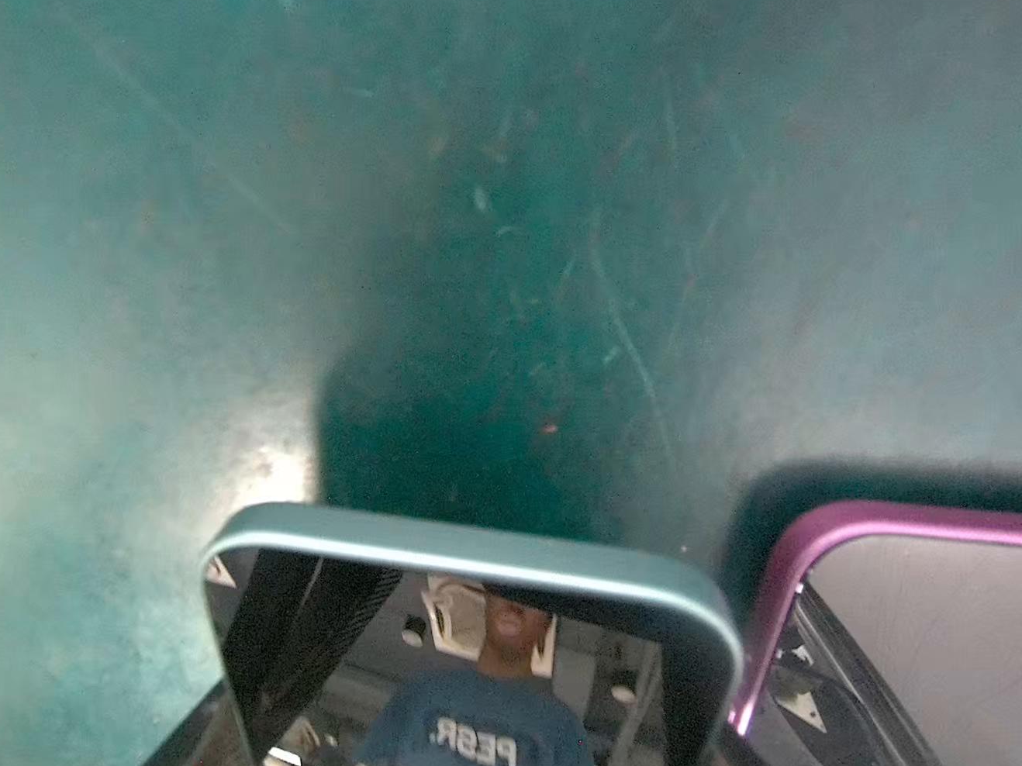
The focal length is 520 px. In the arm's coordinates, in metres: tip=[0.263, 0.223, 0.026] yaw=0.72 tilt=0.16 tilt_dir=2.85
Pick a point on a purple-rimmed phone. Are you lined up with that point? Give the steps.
Purple-rimmed phone: pixel (961, 640)
Going straight down, the gripper lands at: (452, 639)
Offset right in the picture ≈ 0.091 m
Offset up in the picture ≈ 0.011 m
Picture right, in the arm's axes = (cos(yaw), sin(yaw)) = (cos(0.72), sin(0.72)) = (0.752, 0.659)
Picture up, in the arm's axes = (-sin(yaw), cos(yaw)) = (-0.659, 0.752)
Move = offset right * picture right + offset up * picture up = 0.091 * (0.752, 0.659) + 0.011 * (-0.659, 0.752) = (0.061, 0.068) m
Target = tip + move = (0.263, 0.223) + (0.061, 0.068) = (0.324, 0.291) m
Distance to move = sqrt(0.061^2 + 0.068^2) = 0.091 m
Lined up (within 0.02 m)? 0.091 >= 0.02, so no
